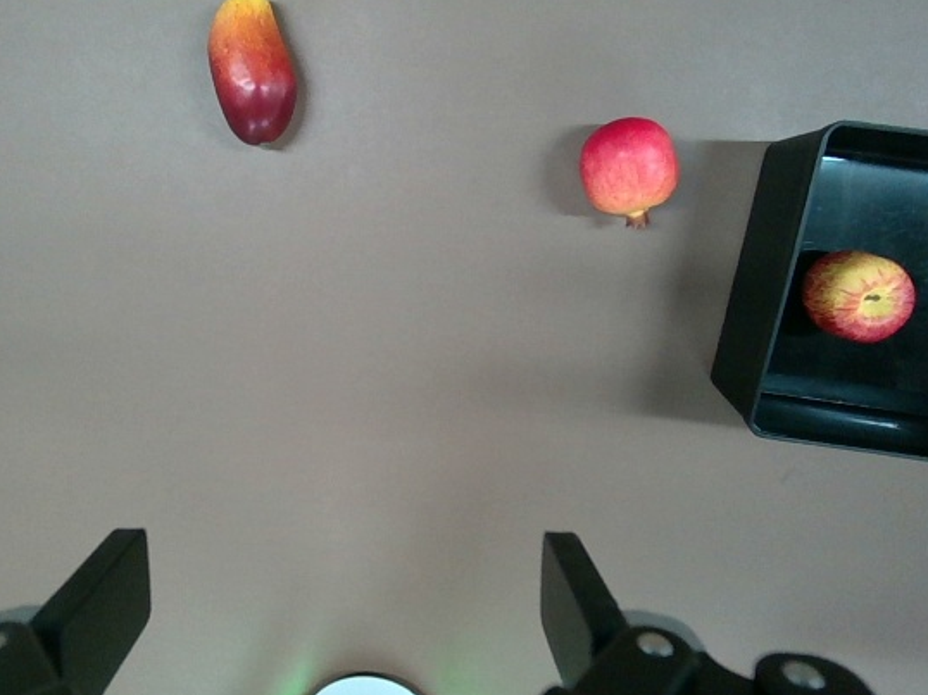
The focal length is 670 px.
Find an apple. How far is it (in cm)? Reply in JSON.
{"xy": [861, 295], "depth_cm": 52.3}
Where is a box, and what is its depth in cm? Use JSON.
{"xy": [777, 271], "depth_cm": 50.7}
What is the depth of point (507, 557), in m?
0.664
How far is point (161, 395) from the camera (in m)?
0.654
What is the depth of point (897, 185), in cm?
56.5
